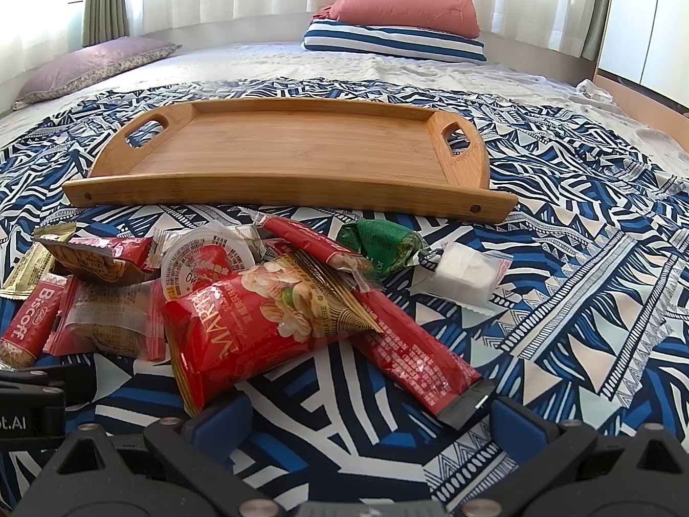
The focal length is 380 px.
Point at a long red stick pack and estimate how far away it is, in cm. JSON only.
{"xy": [418, 361], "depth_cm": 15.7}
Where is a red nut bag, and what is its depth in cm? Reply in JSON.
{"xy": [264, 319], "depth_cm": 14.1}
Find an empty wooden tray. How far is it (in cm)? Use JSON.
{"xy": [294, 141], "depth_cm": 35.2}
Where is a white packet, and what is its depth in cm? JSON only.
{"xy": [463, 274], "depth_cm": 19.6}
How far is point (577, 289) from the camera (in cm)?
21.7
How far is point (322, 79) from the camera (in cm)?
63.5
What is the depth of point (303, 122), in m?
0.397
